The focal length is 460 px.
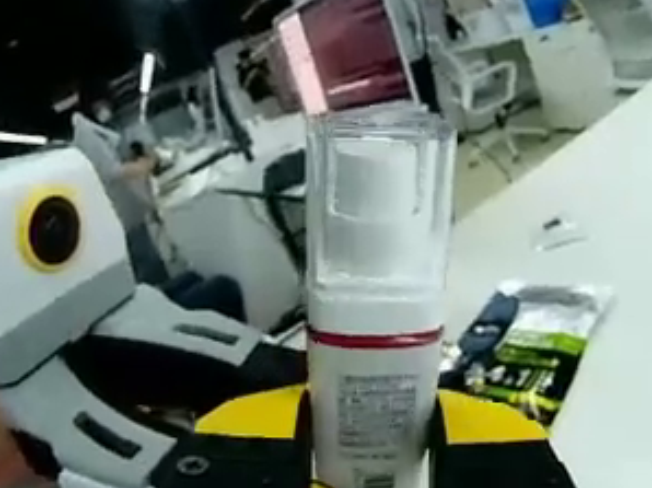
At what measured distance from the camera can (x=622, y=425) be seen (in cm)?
22.3

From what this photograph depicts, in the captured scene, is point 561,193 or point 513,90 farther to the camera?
point 513,90

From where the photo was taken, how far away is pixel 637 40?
1.454 meters

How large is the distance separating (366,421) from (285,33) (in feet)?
2.880

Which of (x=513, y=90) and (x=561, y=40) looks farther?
(x=513, y=90)

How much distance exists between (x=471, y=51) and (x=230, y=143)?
225.6 cm

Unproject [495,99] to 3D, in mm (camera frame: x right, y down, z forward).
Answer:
(1047, -878, 2622)

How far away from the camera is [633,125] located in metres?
0.605

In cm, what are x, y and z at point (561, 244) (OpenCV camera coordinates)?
(23.8, 0.5, 43.0)

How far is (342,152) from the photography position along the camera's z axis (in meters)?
0.083

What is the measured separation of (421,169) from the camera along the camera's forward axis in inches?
3.31

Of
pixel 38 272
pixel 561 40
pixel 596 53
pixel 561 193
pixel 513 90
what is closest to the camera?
pixel 38 272

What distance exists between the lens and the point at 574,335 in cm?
30.9

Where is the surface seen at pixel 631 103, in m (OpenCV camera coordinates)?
(0.564, -0.245, 0.693)

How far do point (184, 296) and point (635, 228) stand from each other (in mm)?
1272

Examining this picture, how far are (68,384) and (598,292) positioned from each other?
37.0cm

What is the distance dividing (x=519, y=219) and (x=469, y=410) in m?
0.469

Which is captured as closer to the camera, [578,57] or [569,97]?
[578,57]

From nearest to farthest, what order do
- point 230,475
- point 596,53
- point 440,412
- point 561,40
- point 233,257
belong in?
point 230,475 < point 440,412 < point 233,257 < point 596,53 < point 561,40

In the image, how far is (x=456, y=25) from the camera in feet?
11.510

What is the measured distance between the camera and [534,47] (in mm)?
2471

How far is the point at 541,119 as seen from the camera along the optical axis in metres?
2.783
